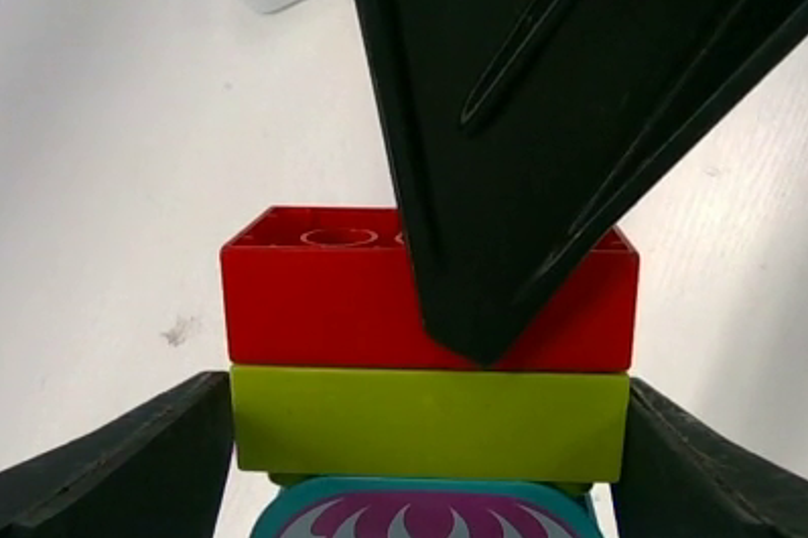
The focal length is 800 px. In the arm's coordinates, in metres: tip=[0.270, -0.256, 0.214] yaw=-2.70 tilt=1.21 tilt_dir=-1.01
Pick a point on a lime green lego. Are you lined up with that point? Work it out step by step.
Lime green lego: pixel (303, 421)
Where the gripper would land if lowered straight down: (413, 393)
Gap right in the image ≈ -0.010 m
Gap up in the image ≈ -0.009 m
Image right, in the arm's axes = (cos(yaw), sin(yaw)) = (cos(-2.70), sin(-2.70)) = (-0.904, -0.427)
Image up, in the arm's axes = (-sin(yaw), cos(yaw)) = (0.427, -0.904)
Move = gap right × image right + gap up × image up = -0.010 × (-0.904, -0.427) + (-0.009) × (0.427, -0.904) = (0.005, 0.012) m
Target = tip + move = (0.270, -0.256) + (0.005, 0.012) = (0.275, -0.244) m
Length of the move = √(0.005² + 0.012²) = 0.013 m
Lined up (within 0.02 m)? 0.013 < 0.02, so yes
